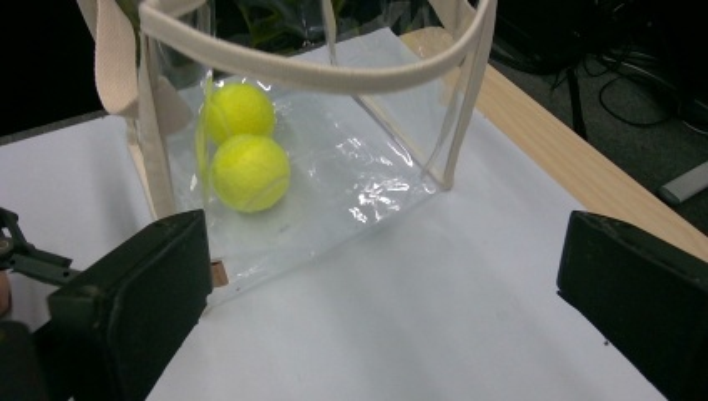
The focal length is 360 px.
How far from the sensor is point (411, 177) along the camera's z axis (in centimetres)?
35.8

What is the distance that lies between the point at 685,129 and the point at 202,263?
1.787m

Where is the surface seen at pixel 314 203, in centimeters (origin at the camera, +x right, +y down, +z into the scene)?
(-3.6, 0.3, 33.8)

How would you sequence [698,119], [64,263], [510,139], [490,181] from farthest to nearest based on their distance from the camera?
[698,119]
[510,139]
[490,181]
[64,263]

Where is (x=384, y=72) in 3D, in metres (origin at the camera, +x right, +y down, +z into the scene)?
(0.011, -0.043, 0.124)

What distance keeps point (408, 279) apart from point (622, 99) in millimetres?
1571

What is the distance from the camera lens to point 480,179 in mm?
359

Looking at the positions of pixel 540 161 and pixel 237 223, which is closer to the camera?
pixel 237 223

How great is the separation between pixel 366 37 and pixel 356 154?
0.685 feet

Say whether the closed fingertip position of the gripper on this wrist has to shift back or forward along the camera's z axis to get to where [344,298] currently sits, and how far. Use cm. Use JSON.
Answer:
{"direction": "forward", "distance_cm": 17.6}

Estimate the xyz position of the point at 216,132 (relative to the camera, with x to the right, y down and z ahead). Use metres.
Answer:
(-0.125, -0.061, 0.331)

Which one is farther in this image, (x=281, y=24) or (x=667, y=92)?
(x=667, y=92)

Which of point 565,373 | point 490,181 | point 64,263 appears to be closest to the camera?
point 64,263

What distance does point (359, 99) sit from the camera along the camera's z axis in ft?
1.364

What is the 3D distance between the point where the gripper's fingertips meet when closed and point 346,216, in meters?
0.220

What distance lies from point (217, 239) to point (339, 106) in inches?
7.87

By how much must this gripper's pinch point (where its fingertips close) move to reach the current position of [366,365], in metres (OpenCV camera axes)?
(0.001, 0.113, 0.149)

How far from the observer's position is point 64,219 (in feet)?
1.051

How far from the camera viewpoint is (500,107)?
1.467 feet

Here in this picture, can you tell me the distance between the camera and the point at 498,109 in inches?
17.55

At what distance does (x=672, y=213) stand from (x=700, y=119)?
141.1cm

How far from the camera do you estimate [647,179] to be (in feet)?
3.921

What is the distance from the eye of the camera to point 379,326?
277mm

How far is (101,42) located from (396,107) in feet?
0.915

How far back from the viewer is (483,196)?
1.143ft

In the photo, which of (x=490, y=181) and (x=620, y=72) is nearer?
(x=490, y=181)

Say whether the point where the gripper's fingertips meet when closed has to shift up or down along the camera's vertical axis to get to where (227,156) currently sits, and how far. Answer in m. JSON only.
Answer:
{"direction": "up", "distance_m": 0.041}
